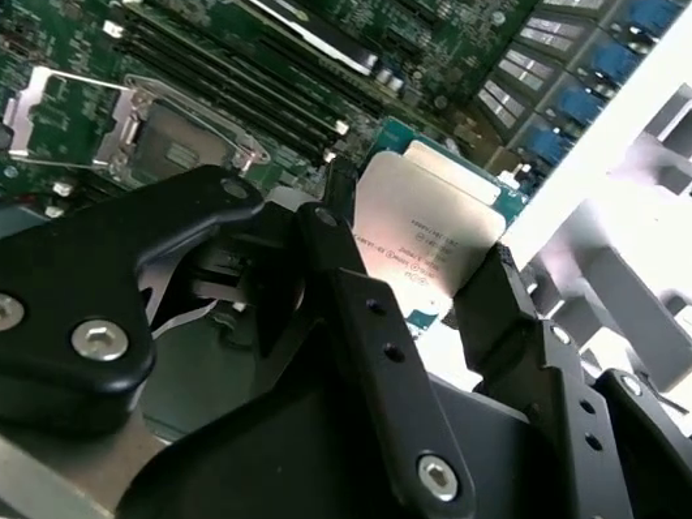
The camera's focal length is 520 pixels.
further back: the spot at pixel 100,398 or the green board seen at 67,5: the green board seen at 67,5
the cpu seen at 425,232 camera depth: 15.0 centimeters
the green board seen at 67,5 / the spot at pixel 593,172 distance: 31.1 centimeters
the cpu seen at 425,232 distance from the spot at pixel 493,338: 3.8 centimeters
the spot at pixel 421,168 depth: 13.7 centimeters
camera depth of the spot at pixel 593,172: 19.3 centimeters
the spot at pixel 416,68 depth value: 32.1 centimeters
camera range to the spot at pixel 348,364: 7.7 centimeters
